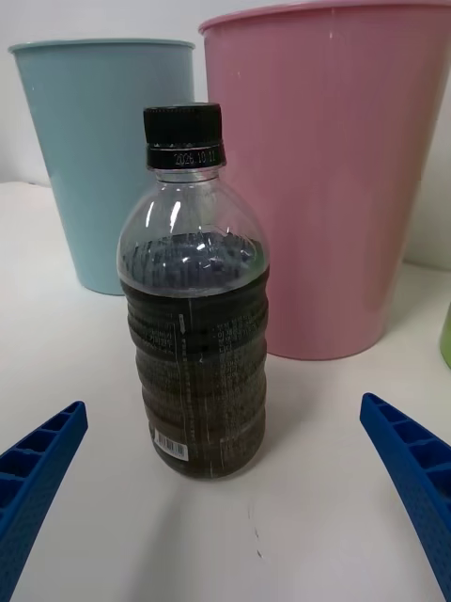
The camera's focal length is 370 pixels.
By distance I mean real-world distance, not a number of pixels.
Going straight from pixel <362, 104> to pixel <165, 142> covers 5 in.
The straight-line distance between pixel <81, 475> and pixel <360, 337> is 8 in.
The distance between the camera and pixel <360, 337> comes out to 11 in.
